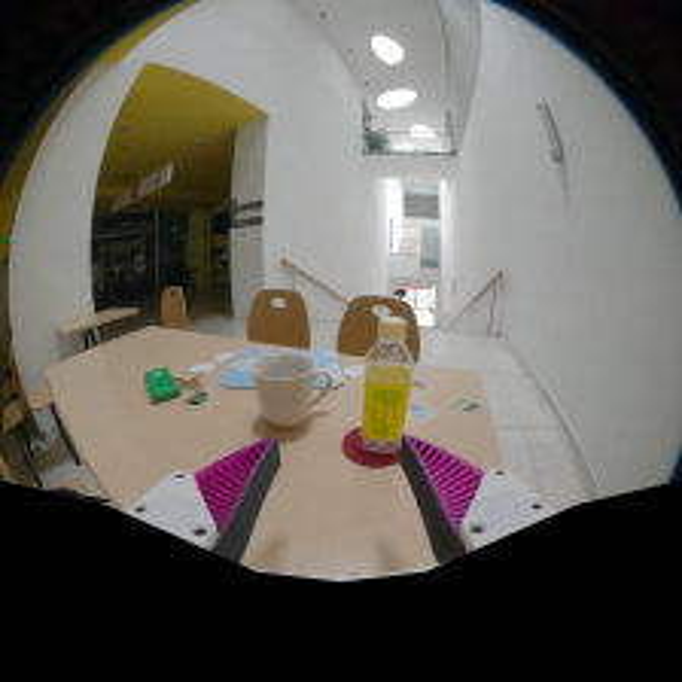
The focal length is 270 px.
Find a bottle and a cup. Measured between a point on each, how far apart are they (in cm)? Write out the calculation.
Bottle: pixel (388, 363), depth: about 28.9 cm
Cup: pixel (281, 382), depth: about 33.6 cm
Gap across the image: about 13.2 cm
Depth gap = 33.6 - 28.9 = 4.7 cm
Total distance = sqrt(gap across the image^2 + depth gap^2) = sqrt(13.2^2 + 4.7^2) = 14.0 cm
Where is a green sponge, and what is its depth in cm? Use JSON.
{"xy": [162, 388], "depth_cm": 43.4}
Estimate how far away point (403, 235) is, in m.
7.310
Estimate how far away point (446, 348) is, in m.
3.030
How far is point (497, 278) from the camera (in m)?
3.152
